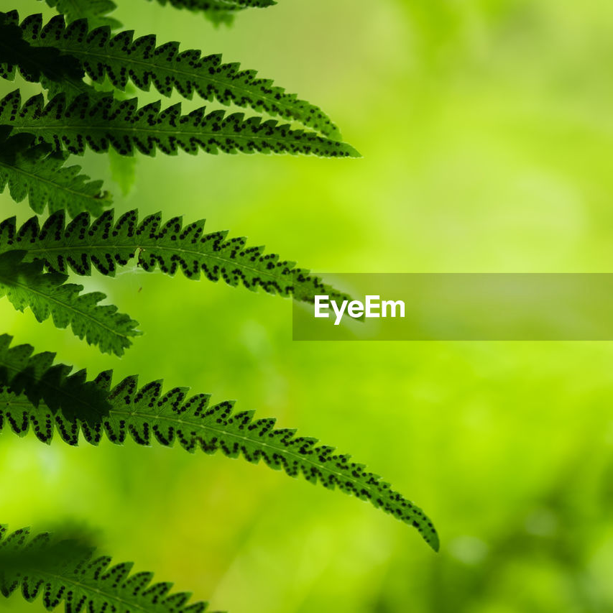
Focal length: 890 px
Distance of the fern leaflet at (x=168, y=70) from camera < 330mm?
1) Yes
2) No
1
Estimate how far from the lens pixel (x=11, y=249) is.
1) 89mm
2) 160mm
2
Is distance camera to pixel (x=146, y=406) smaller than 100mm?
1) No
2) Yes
1
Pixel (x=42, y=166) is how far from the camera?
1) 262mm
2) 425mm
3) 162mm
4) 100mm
3
